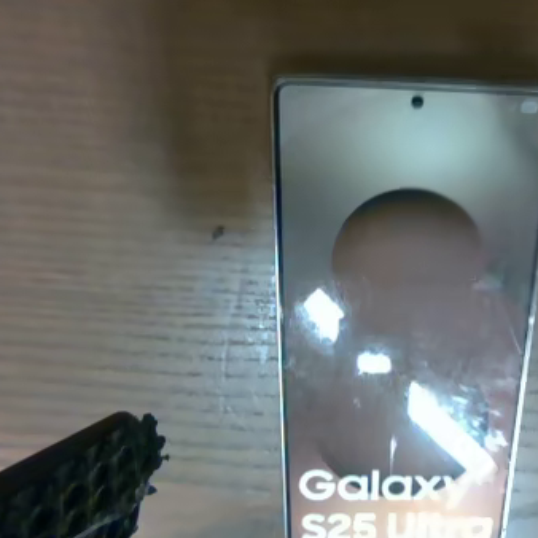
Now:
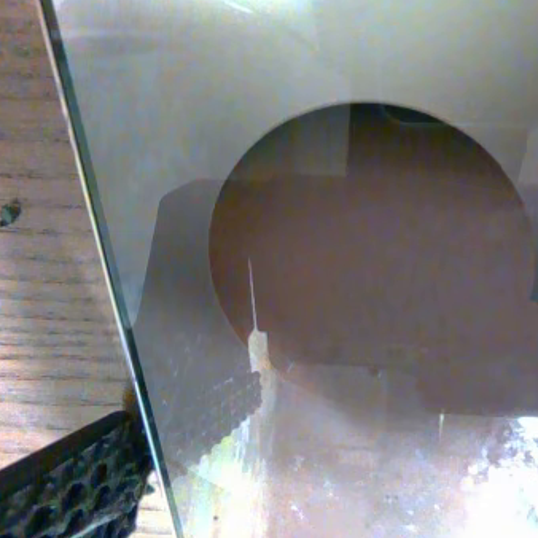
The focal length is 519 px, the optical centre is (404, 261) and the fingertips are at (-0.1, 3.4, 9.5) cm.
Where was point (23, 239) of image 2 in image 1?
[221, 247]
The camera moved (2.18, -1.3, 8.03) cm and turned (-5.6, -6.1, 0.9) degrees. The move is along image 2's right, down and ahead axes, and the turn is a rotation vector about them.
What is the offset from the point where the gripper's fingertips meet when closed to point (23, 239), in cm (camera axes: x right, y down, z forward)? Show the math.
Same point in image 1: (221, 247)
Lens distortion: small
Without the rotation = (221, 247) rotated by (5.6, 6.1, -0.9) degrees = (279, 200)
Disparity in x = 279 - 23 = 256 px
Pixels from centre = 279 - 404 = -125 px
Depth = (focal length * move right - pixels from centre * move ahead) / disparity = (519 * 2.18 - (-125) * 8.03) / 256 = (1131.42 - (-1003.75)) / 256 = 2135.17 / 256 = 8.3 cm
Right of the camera = (x - centre x) * depth / focal length = (23 - 404) * 8.3 / 519 = -6.1 cm
Down from the camera = (y - centre y) * depth / focal length = (239 - 261) * 8.3 / 519 = -0.4 cm
From the fingertips = (right, down, depth) - fingertips = (-6.1, -0.4, 8.3) - (-0.1, 3.4, 9.5) = (-6.0, -3.8, -1.2) cm
Between the fingers? no
